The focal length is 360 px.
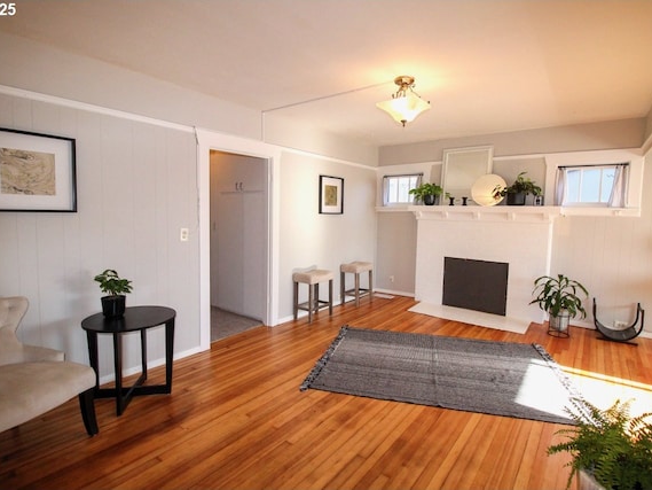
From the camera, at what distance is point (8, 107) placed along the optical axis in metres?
2.36

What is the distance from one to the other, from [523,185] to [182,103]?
13.3ft

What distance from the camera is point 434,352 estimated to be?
3.62m

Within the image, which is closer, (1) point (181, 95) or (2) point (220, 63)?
(2) point (220, 63)

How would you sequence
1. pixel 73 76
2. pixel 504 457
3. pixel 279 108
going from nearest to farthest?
1. pixel 504 457
2. pixel 73 76
3. pixel 279 108

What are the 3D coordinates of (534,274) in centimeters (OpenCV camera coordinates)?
(267, 38, 464)

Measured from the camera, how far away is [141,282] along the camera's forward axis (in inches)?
123

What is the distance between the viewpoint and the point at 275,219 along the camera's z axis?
433 cm

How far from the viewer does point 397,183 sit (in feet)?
20.1

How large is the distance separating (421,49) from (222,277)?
12.4 feet

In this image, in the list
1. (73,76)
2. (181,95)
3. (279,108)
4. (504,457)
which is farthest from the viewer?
(279,108)

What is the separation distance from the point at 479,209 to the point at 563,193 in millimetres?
997

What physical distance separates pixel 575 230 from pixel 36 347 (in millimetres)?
5474

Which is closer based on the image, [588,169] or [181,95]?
[181,95]

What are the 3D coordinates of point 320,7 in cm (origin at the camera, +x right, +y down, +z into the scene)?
(-3, -130, 199)

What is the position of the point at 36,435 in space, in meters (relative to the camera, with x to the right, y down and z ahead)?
(-1.77, 1.16, 2.24)

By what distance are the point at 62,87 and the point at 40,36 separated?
32 centimetres

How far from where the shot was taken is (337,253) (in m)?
5.41

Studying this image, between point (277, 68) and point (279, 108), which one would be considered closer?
point (277, 68)

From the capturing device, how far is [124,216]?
117 inches

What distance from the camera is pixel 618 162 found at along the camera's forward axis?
4.24m

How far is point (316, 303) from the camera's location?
4899 mm

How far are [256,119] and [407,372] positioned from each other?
9.85 ft
